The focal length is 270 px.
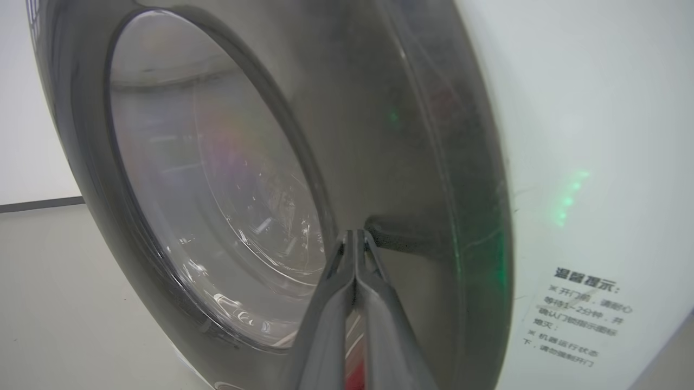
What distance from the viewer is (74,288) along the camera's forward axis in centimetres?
77.3

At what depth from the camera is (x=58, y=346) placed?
0.598 metres

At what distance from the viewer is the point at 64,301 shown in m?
0.731

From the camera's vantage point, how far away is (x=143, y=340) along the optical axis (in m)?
0.628

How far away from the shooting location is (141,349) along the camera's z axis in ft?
1.985

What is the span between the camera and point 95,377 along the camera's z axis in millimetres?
539

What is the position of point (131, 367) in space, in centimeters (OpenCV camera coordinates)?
(-46.7, 38.5, 56.6)

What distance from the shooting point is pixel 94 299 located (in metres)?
0.738

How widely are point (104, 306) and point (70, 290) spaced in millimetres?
174

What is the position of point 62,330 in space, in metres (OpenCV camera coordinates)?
(-0.716, 0.350, 0.641)

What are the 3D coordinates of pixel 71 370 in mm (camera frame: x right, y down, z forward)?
(-599, 390, 548)

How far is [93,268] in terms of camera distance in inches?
33.63

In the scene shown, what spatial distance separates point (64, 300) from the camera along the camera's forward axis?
0.735 meters
